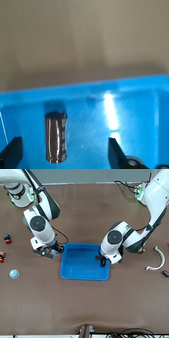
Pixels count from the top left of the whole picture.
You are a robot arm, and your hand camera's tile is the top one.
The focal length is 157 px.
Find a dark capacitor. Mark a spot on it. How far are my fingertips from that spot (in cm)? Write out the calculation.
Where the fingertips would meet: pixel (65, 147), depth ~ 16.4 cm
Dark capacitor: pixel (55, 136), depth ~ 18.9 cm
Ahead = object depth - fingertip depth = 18.9 - 16.4 = 2.5 cm
Right of the fingertips ~ -1.3 cm
Down from the fingertips ~ -0.3 cm
Total distance = sqrt(ahead**2 + right**2 + down**2) = sqrt(2.5**2 + (-1.3)**2 + (-0.3)**2) = 2.8 cm
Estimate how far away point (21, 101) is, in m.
0.176
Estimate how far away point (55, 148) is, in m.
0.195
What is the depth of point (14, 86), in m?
0.208
